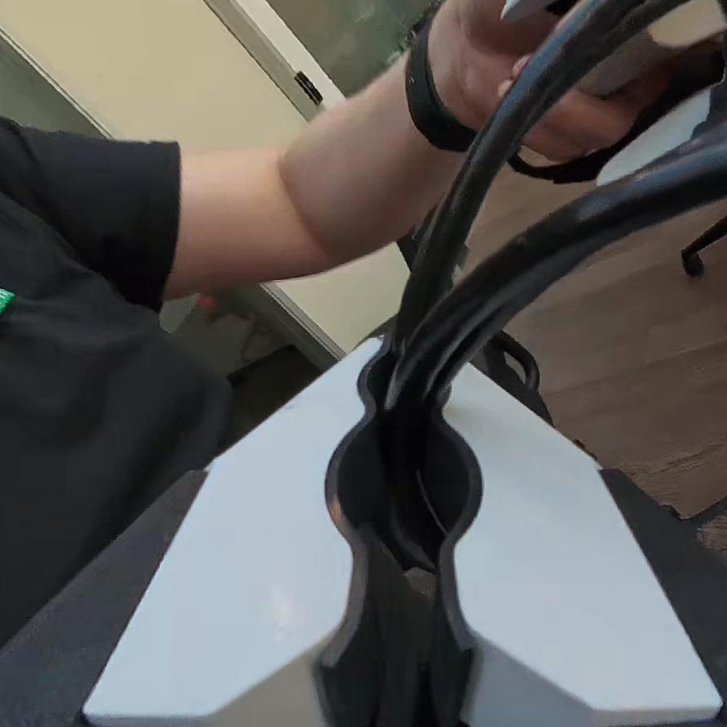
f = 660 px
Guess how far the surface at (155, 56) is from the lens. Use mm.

Depth: 2612 millimetres.

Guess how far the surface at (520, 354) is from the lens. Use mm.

Depth: 1557 millimetres.

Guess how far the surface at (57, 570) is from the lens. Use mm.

Depth: 324 millimetres.

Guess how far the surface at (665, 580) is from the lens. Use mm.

Depth: 74 millimetres.

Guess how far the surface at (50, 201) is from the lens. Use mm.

Depth: 430 millimetres.

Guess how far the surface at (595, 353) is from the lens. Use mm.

Depth: 2143 millimetres.

